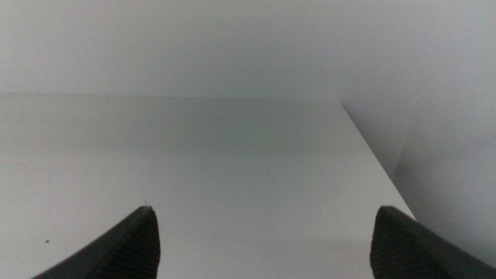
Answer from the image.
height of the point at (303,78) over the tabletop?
Measured up from the tabletop, the point at (303,78) is at 4.8cm.
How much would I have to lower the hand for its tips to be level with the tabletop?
To bring its tips level with the tabletop, the hand must descend 15.8cm.
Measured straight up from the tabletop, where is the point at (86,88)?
The point at (86,88) is 1.7cm above the tabletop.
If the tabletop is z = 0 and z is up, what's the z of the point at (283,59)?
The point at (283,59) is 8.2cm above the tabletop.
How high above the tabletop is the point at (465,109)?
Relative to the tabletop, the height of the point at (465,109) is 4.4cm.
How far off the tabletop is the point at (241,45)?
The point at (241,45) is 10.3cm above the tabletop.
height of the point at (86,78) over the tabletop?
Measured up from the tabletop, the point at (86,78) is at 3.5cm.
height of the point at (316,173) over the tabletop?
Relative to the tabletop, the height of the point at (316,173) is 0.0cm.
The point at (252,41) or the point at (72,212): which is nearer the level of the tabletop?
The one that's lower is the point at (72,212).
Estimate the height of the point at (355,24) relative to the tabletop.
Relative to the tabletop, the height of the point at (355,24) is 14.4cm.
